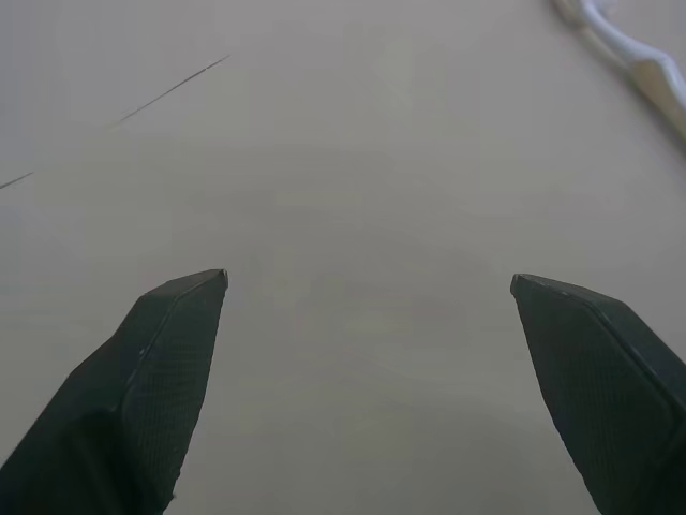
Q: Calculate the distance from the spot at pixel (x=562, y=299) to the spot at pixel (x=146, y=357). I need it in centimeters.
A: 7.2 centimeters.
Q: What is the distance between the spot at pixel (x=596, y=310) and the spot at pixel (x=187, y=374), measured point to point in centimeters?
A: 7.1 centimeters.
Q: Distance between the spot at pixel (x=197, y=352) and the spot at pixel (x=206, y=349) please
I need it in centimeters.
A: 0.6 centimeters.
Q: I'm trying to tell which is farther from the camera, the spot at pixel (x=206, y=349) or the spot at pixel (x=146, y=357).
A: The spot at pixel (x=206, y=349).
